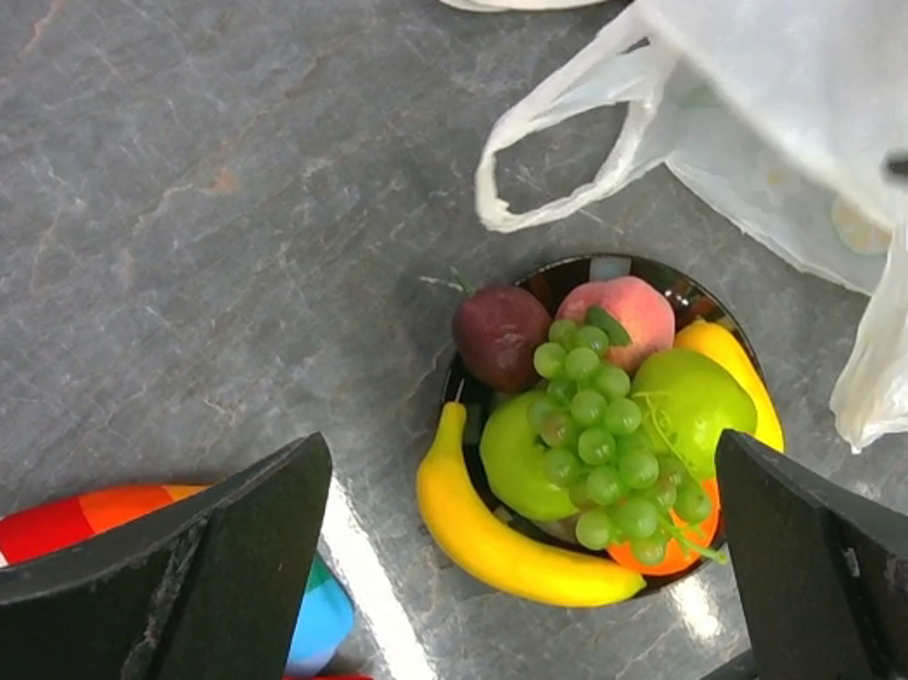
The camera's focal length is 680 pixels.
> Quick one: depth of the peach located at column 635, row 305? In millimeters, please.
386 mm
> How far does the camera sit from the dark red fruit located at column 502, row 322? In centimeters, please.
37.4 cm
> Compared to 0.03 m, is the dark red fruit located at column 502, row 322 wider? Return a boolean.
true
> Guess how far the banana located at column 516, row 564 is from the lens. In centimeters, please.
38.5 cm
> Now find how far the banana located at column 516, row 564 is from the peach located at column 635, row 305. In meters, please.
0.162 m
